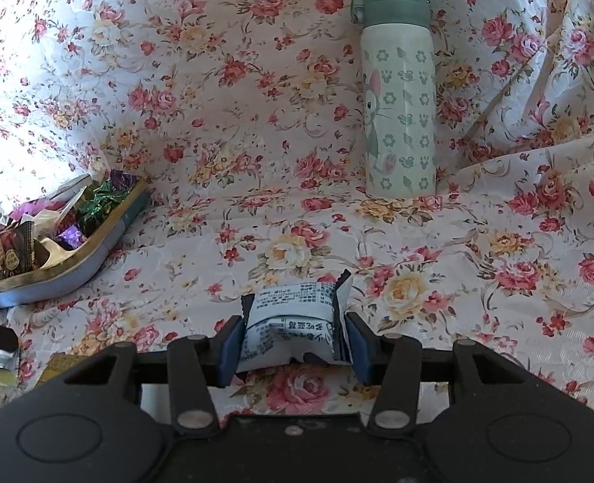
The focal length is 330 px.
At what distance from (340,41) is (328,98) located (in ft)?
0.204

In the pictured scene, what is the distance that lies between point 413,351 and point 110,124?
0.388 m

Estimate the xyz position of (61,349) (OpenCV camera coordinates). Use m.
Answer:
(-0.167, 0.077, 0.187)

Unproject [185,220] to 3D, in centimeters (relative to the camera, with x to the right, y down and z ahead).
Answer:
(-10.6, -2.0, 30.8)

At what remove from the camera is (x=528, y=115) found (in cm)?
21.1

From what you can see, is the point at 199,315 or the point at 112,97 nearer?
the point at 199,315

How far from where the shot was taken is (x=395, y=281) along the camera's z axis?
18.4cm

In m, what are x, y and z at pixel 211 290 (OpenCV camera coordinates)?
(-0.056, 0.032, 0.213)

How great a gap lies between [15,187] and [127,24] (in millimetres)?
317

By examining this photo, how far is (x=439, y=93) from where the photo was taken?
0.271 m

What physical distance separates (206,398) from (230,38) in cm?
30.8

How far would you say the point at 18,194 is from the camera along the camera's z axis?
1.215ft

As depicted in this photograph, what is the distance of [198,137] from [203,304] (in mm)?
224

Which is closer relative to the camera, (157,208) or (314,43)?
(314,43)

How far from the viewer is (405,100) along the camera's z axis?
0.781ft

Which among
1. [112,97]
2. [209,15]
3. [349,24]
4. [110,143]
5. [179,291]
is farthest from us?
[110,143]

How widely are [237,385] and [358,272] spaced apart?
9.6 cm

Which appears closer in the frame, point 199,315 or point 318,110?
point 199,315

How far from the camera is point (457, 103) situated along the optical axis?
10.52 inches

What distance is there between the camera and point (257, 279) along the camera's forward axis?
0.702 feet

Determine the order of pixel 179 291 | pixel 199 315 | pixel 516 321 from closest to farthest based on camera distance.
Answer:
pixel 516 321 → pixel 199 315 → pixel 179 291

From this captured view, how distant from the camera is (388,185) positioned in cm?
26.9

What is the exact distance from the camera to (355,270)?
0.658 ft
